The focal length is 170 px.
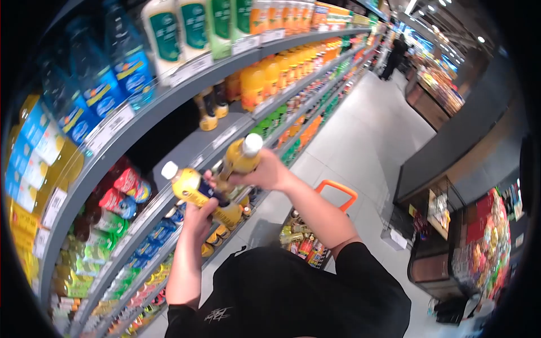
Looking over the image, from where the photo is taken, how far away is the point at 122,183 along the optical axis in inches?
10.93

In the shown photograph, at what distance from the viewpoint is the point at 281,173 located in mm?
358

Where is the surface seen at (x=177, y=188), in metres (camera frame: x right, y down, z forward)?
(-0.170, 0.029, 0.294)

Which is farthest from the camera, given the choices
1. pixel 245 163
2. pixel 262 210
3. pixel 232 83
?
pixel 262 210

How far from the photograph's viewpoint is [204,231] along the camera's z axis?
0.37 meters

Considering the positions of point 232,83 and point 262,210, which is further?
point 262,210

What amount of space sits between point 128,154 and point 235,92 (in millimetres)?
447

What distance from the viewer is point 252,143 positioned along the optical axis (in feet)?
0.91

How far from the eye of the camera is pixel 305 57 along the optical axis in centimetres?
65.3

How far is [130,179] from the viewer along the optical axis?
0.30 metres

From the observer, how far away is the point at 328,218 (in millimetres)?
383

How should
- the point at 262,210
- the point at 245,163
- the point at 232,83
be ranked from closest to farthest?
the point at 245,163 → the point at 232,83 → the point at 262,210

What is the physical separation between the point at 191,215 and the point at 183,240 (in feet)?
0.23

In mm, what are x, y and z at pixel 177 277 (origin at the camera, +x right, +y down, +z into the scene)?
(-225, 259, 327)

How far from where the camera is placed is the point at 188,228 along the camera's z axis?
34.6 centimetres

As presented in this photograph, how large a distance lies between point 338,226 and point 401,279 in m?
2.33

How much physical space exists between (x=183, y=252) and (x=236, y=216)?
0.527ft

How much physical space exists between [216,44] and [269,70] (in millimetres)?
286

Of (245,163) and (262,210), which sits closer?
(245,163)

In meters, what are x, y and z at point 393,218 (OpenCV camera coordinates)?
(1.584, 0.577, 1.708)

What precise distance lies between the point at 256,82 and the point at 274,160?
0.31 metres

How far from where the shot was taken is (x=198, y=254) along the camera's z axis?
0.37 metres
